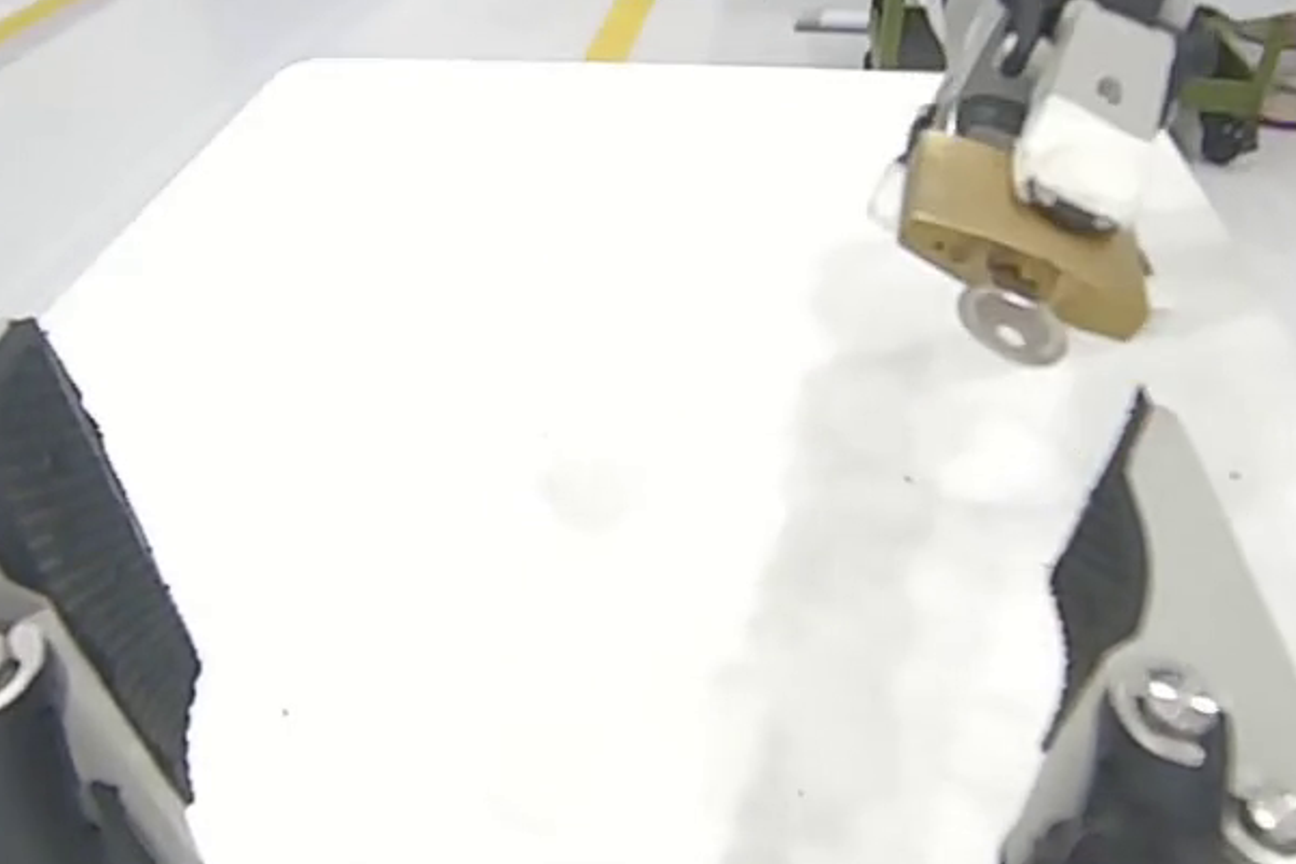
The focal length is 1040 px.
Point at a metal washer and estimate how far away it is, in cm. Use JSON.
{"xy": [1008, 319], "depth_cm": 19.0}
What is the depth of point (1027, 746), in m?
0.309
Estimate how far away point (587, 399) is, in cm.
44.3
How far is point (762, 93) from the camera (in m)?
0.679
